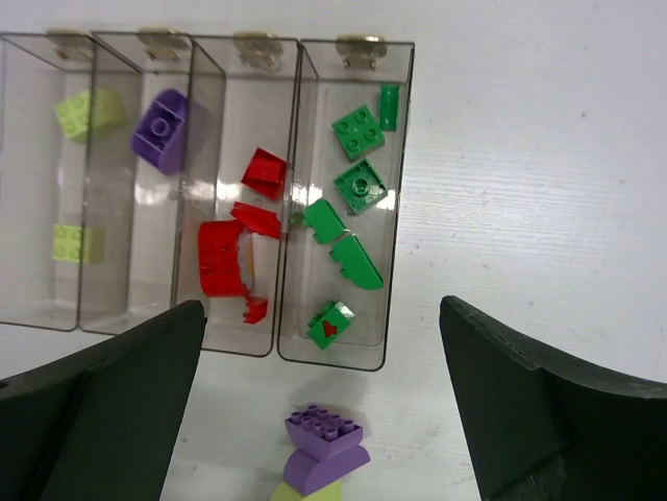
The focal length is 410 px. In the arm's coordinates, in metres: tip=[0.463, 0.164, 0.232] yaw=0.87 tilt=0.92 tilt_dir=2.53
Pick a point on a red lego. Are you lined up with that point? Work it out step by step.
Red lego: pixel (265, 172)
Where the gripper would land, going straight down: (357, 286)
Offset right in the picture ~ -0.069 m
Offset up in the picture ~ 0.090 m
Picture right, in the arm's axes = (cos(yaw), sin(yaw)) = (cos(0.87), sin(0.87)) = (0.645, 0.764)
Picture up, in the arm's axes = (-sin(yaw), cos(yaw)) = (-0.764, 0.645)
Move = offset right * picture right + offset up * picture up = -0.069 * (0.645, 0.764) + 0.090 * (-0.764, 0.645) = (-0.113, 0.005) m
New position = tip + move = (0.463, 0.164) + (-0.113, 0.005) = (0.350, 0.169) m
Length of the move = sqrt((-0.113)**2 + 0.005**2) = 0.113 m
Lined up (within 0.02 m)? 0.113 >= 0.02, so no
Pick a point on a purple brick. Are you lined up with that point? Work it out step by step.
Purple brick: pixel (158, 136)
Where the gripper would land, going straight down: (357, 286)
Offset right in the picture ~ -0.152 m
Offset up in the picture ~ 0.120 m
Picture right, in the arm's axes = (cos(yaw), sin(yaw)) = (cos(0.87), sin(0.87)) = (0.645, 0.764)
Picture up, in the arm's axes = (-sin(yaw), cos(yaw)) = (-0.764, 0.645)
Move = offset right * picture right + offset up * picture up = -0.152 * (0.645, 0.764) + 0.120 * (-0.764, 0.645) = (-0.190, -0.039) m
New position = tip + move = (0.463, 0.164) + (-0.190, -0.039) = (0.273, 0.125) m
Length of the move = sqrt((-0.190)**2 + (-0.039)**2) = 0.194 m
Lined up (within 0.02 m)? 0.194 >= 0.02, so no
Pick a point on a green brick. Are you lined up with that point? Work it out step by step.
Green brick: pixel (66, 234)
Where the gripper would land, going straight down: (357, 286)
Offset right in the picture ~ -0.255 m
Offset up in the picture ~ 0.048 m
Picture right, in the arm's axes = (cos(yaw), sin(yaw)) = (cos(0.87), sin(0.87)) = (0.645, 0.764)
Picture up, in the arm's axes = (-sin(yaw), cos(yaw)) = (-0.764, 0.645)
Move = offset right * picture right + offset up * picture up = -0.255 * (0.645, 0.764) + 0.048 * (-0.764, 0.645) = (-0.201, -0.164) m
New position = tip + move = (0.463, 0.164) + (-0.201, -0.164) = (0.262, 0.000) m
Length of the move = sqrt((-0.201)**2 + (-0.164)**2) = 0.259 m
Lined up (within 0.02 m)? 0.259 >= 0.02, so no
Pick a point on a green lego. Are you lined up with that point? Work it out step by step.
Green lego: pixel (357, 130)
Where the gripper would land, going straight down: (357, 286)
Offset right in the picture ~ 0.002 m
Offset up in the picture ~ 0.121 m
Picture right, in the arm's axes = (cos(yaw), sin(yaw)) = (cos(0.87), sin(0.87)) = (0.645, 0.764)
Picture up, in the arm's axes = (-sin(yaw), cos(yaw)) = (-0.764, 0.645)
Move = offset right * picture right + offset up * picture up = 0.002 * (0.645, 0.764) + 0.121 * (-0.764, 0.645) = (-0.091, 0.080) m
New position = tip + move = (0.463, 0.164) + (-0.091, 0.080) = (0.372, 0.244) m
Length of the move = sqrt((-0.091)**2 + 0.080**2) = 0.121 m
Lined up (within 0.02 m)? 0.121 >= 0.02, so no
